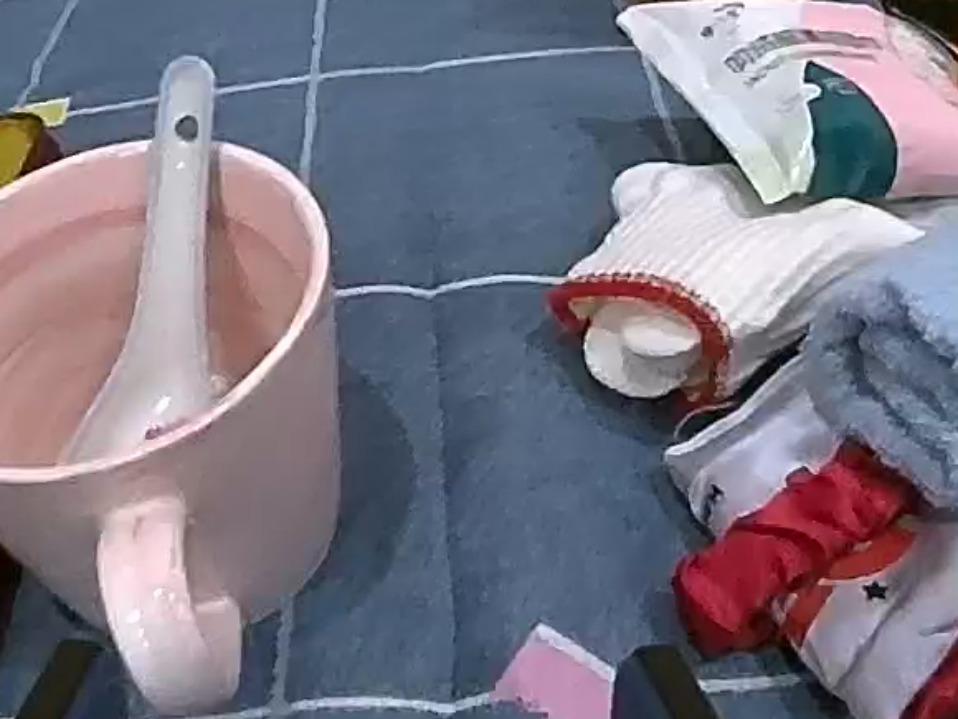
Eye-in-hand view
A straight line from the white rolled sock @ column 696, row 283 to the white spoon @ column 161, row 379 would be 123 millimetres long.
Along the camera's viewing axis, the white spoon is 229 millimetres out.
